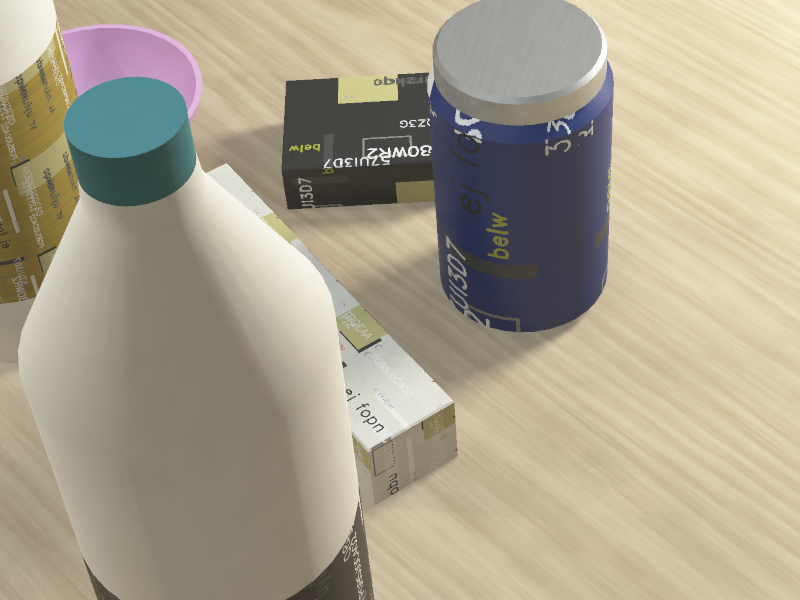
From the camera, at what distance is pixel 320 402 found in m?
0.47

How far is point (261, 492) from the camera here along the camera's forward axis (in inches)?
18.26

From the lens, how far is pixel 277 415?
44.9cm

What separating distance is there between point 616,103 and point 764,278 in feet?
0.46

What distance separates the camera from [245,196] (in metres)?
0.79

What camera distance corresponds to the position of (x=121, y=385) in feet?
1.44

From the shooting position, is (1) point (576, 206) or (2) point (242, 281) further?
(1) point (576, 206)

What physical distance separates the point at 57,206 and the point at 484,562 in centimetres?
23.6

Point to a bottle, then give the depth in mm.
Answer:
[189,377], 436 mm

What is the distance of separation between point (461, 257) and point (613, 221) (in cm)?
10.5

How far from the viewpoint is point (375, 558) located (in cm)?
69.7

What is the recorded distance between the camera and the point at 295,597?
50.5 cm

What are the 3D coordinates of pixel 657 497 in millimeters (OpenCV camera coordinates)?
(107, 82, 709)

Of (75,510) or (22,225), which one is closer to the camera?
(75,510)

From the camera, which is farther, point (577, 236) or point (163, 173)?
point (577, 236)

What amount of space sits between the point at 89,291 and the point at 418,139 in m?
0.41

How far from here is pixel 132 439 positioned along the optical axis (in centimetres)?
44.2

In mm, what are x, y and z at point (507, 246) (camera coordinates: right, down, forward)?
(46, -23, 729)
